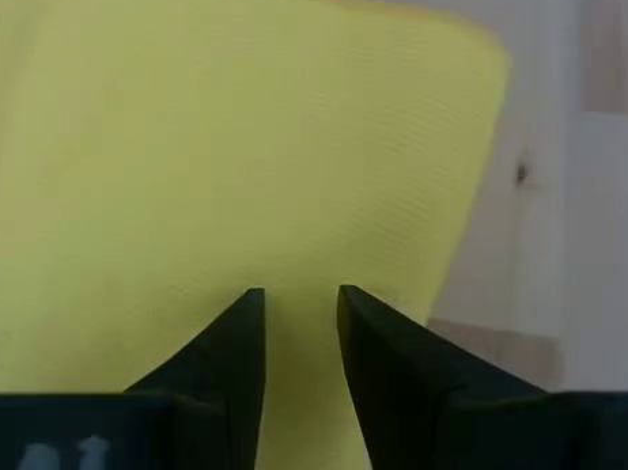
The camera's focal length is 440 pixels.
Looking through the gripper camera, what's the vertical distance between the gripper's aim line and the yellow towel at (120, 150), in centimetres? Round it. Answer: 3 cm up
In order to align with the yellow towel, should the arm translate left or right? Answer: left
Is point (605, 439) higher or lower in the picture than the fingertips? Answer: lower
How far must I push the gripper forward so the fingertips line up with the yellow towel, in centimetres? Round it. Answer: about 3 cm
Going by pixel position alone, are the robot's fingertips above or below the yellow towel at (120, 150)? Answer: below
